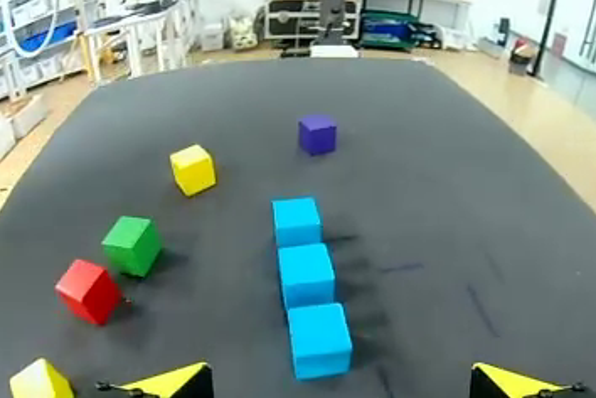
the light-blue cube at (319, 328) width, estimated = 0.029 m
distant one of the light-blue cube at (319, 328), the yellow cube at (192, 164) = The yellow cube
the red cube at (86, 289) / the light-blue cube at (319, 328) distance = 0.150 m
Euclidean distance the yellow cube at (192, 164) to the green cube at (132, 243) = 0.099 m
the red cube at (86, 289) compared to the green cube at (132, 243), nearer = The red cube
